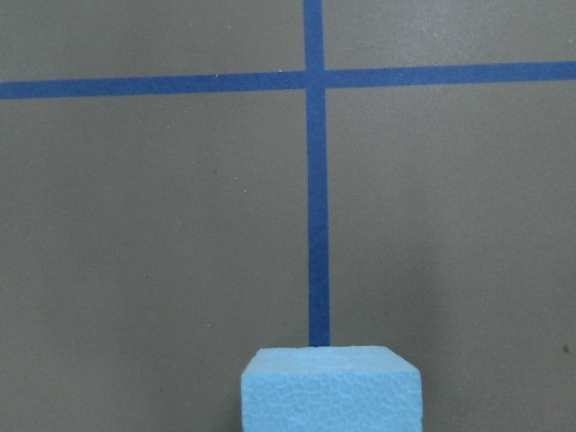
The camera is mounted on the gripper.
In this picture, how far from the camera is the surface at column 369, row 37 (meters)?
Somewhere near 0.218 meters.
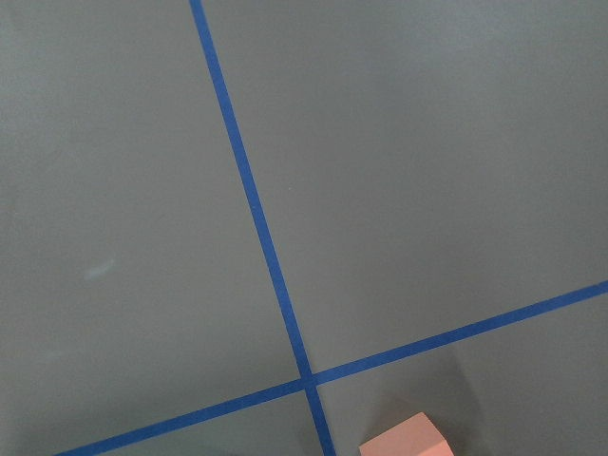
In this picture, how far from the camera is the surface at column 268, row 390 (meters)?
Somewhere near 0.377 meters.
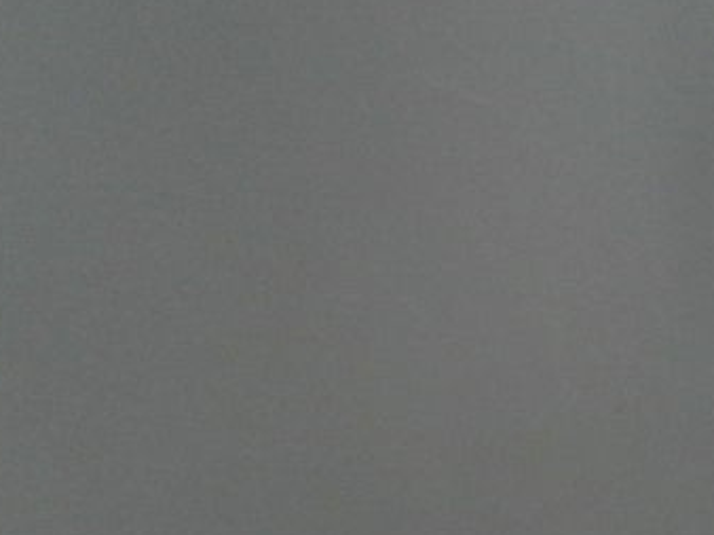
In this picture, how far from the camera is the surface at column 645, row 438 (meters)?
Somewhere near 0.285 meters.
